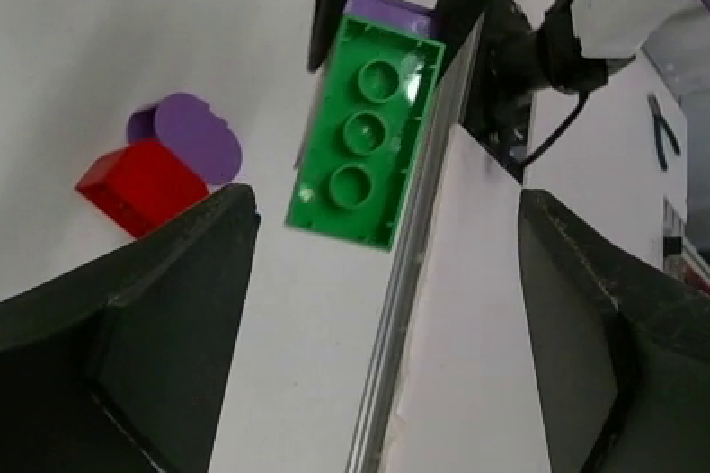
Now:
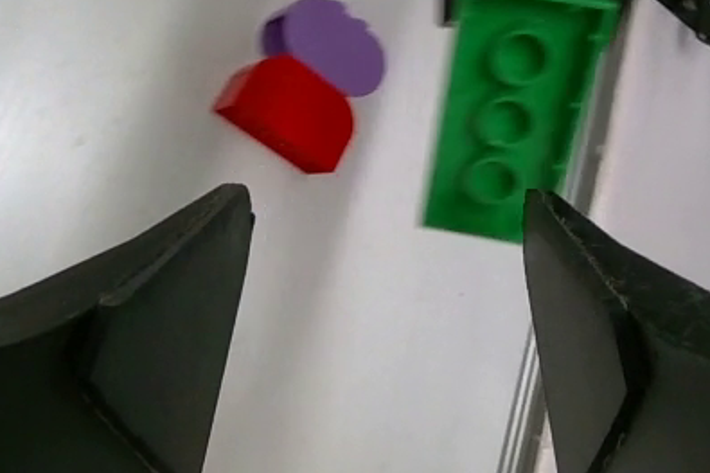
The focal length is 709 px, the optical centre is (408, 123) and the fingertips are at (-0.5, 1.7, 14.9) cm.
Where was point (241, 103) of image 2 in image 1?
[108, 181]
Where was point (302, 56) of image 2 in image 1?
[169, 144]
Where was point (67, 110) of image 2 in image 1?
out of view
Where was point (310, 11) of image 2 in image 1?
[178, 106]
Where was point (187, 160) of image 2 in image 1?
[46, 234]
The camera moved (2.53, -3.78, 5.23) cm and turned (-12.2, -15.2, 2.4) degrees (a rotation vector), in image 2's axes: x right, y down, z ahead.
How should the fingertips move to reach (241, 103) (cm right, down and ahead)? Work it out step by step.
In image 1: (108, 181)
Lens distortion: small
With the camera's turn undone = (108, 181) rotated by (12.2, 15.2, -2.4) degrees = (311, 38)
Disparity in x = 311 - 241 = 70 px
Pixels from centre = 311 - 408 = -97 px
Depth = (focal length × move right - pixels from centre × move ahead) / disparity = (709 × 2.53 - (-97) × 5.23) / 70 = (1793.77 - (-507.31)) / 70 = 2301.08 / 70 = 32.9 cm
Right of the camera = (x - centre x) × depth / focal length = (241 - 408) × 32.9 / 709 = -7.7 cm
Down from the camera = (y - centre y) × depth / focal length = (103 - 123) × 32.9 / 709 = -0.9 cm
Offset = (right, down, depth) - fingertips = (-7.7, -0.9, 32.9) - (-0.5, 1.7, 14.9) = (-7.2, -2.6, 18.0) cm
Is that point where the fingertips would close? no
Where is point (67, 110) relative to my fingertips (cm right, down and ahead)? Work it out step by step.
In image 1: out of view, so can't triangulate
Depth by eye ≈ 32.0 cm
Right of the camera ≈ -15.6 cm
Down from the camera ≈ -0.6 cm
Offset = (right, down, depth) - fingertips = (-15.6, -0.6, 32.0) - (-0.5, 1.7, 14.9) = (-15.1, -2.3, 17.1) cm
Is that point where the fingertips would close? no
